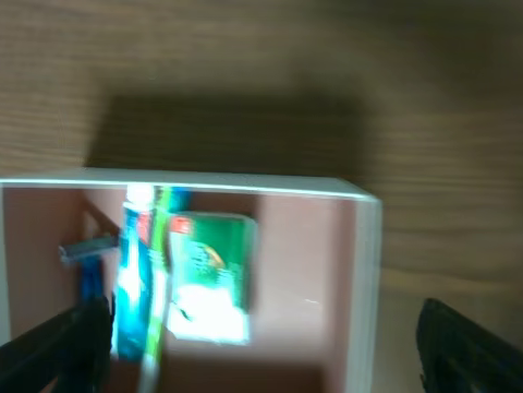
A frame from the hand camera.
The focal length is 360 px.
How far do the fingertips need to slide left or right to match up with the green soap pack at [213, 236]? Tell me briefly.

Maybe 3.4 cm left.

Which way should you move, and how far in each direction, so you point directly at the container at [306, 354]? Answer in a sentence.

You'd go 3.2 cm right and 15.1 cm down.

would 29 cm of forward travel leave the gripper short of the container at [306, 354]

no

The green soap pack at [213, 236] — how far ahead of the fingertips along the approach axis? Tell me briefly.

The green soap pack at [213, 236]: 13.0 cm.

